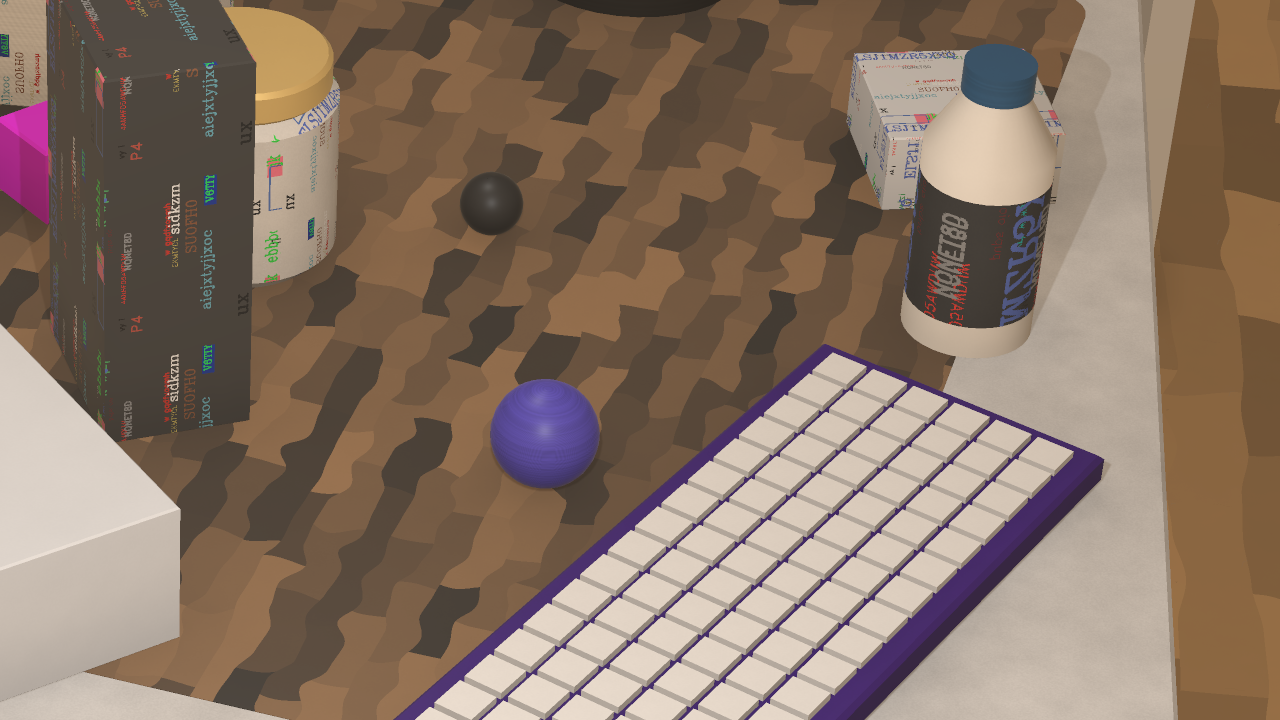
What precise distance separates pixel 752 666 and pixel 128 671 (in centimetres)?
22.8

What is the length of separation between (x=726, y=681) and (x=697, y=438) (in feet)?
0.570

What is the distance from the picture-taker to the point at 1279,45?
377.5cm

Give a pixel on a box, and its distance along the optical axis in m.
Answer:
(151, 210), 1.562 m

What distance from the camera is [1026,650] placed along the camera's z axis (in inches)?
60.98

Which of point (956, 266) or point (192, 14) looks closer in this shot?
point (192, 14)

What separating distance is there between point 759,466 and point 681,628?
0.369 ft

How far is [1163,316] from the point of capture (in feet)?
11.115

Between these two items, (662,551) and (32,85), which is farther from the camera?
(32,85)

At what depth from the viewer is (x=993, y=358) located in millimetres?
1710

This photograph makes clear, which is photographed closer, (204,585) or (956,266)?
(204,585)

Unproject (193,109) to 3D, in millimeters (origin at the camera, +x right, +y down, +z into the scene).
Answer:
(-167, -94, 1544)

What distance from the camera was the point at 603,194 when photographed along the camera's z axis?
5.884 ft

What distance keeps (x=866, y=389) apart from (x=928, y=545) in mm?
104

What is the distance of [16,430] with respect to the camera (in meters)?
1.517

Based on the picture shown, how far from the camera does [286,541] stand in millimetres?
1573

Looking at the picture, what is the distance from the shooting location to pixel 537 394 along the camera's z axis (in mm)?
1591

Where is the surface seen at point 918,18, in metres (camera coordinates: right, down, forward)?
(0.131, -0.161, 1.941)
